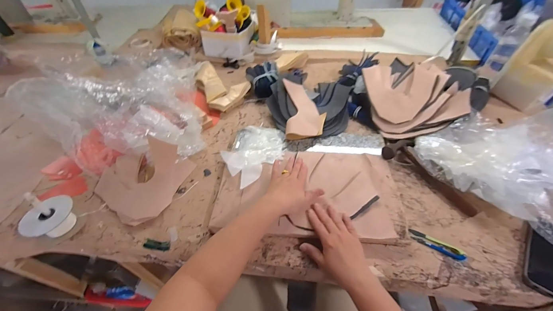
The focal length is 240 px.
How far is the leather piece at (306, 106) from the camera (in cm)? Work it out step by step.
Edge pixels: (289, 80), (289, 139)
Actual span: about 16.6 cm
Span in pixels = 139 - 80 = 59 px
Depth = focal length * actual span / span in pixels = 240 * 16.6 / 59 = 67.5 cm
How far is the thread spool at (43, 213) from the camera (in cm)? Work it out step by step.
Edge pixels: (19, 221), (76, 221)
Actual span: about 12.0 cm
Span in pixels = 76 - 19 = 57 px
Depth = focal length * actual span / span in pixels = 240 * 12.0 / 57 = 50.5 cm
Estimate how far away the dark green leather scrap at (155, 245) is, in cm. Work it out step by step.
Edge pixels: (143, 243), (170, 247)
Actual span: about 5.4 cm
Span in pixels = sqrt((170 - 143)^2 + (247 - 243)^2) = 27 px
Depth = focal length * actual span / span in pixels = 240 * 5.4 / 27 = 48.0 cm
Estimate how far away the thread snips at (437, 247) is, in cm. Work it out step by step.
Edge pixels: (408, 231), (466, 258)
Actual span: about 12.5 cm
Span in pixels = sqrt((466 - 408)^2 + (258 - 231)^2) = 64 px
Depth = focal length * actual span / span in pixels = 240 * 12.5 / 64 = 46.9 cm
